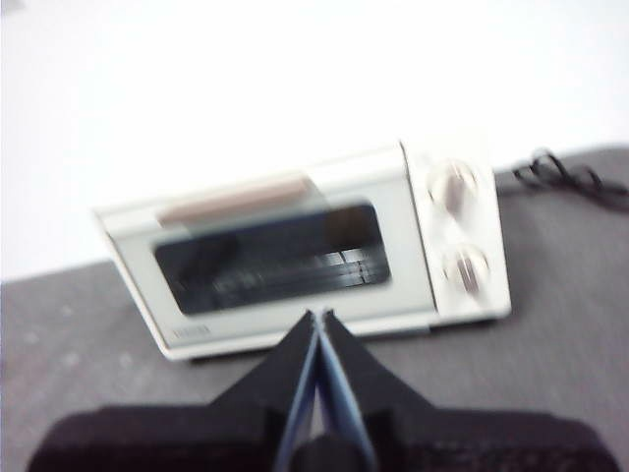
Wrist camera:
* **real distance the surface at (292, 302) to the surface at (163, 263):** 5.3 inches
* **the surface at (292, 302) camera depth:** 17.4 inches
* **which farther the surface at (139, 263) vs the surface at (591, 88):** the surface at (591, 88)
